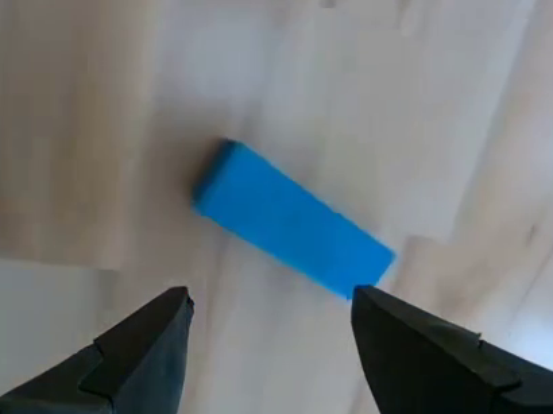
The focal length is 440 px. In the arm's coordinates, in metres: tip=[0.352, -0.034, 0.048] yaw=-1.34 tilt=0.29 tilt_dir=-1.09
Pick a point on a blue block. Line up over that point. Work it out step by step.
Blue block: at (259, 204)
Spot straight below the gripper: (220, 240)
Offset right in the picture ≈ 0.010 m
Offset up in the picture ≈ 0.016 m
Picture right, in the arm's axes = (cos(yaw), sin(yaw)) = (cos(-1.34), sin(-1.34)) = (0.229, -0.973)
Picture up, in the arm's axes = (-sin(yaw), cos(yaw)) = (0.973, 0.229)
Move = offset right × picture right + offset up × picture up = 0.010 × (0.229, -0.973) + 0.016 × (0.973, 0.229) = (0.018, -0.006) m
New position = tip + move = (0.352, -0.034) + (0.018, -0.006) = (0.370, -0.040) m
Length of the move = √(0.018² + (-0.006)²) = 0.019 m
Lined up already (within 0.02 m)? 0.019 < 0.02, so yes
